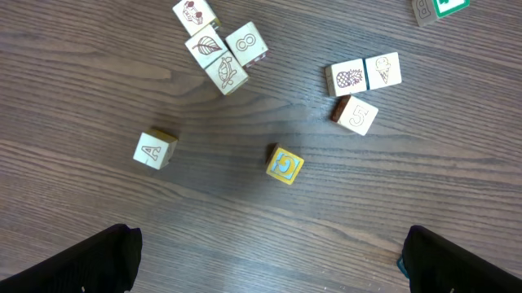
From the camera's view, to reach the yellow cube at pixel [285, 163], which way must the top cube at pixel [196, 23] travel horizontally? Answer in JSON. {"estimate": "right"}
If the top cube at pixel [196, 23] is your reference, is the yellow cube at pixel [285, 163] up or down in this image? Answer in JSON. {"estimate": "down"}
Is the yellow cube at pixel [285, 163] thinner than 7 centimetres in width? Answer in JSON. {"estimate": true}
